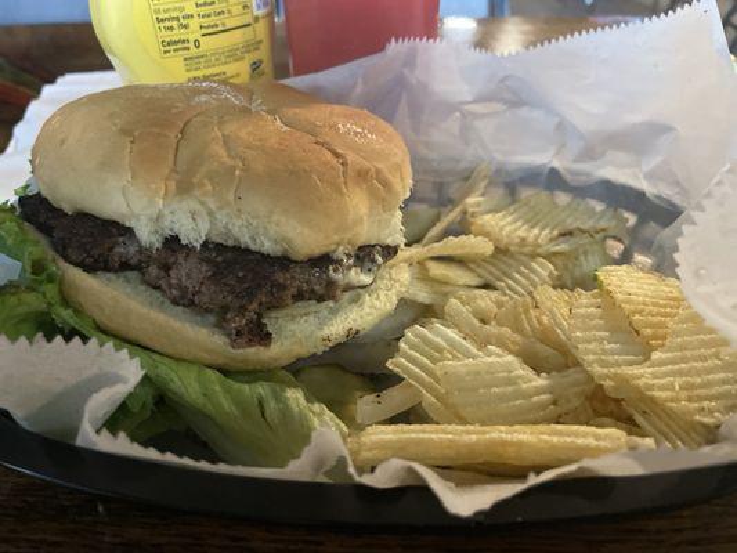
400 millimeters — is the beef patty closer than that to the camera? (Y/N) Y
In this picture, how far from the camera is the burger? about 326 millimeters
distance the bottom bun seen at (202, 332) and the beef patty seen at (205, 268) about 18 millimeters
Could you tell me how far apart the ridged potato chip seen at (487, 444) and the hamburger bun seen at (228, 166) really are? about 106 millimeters
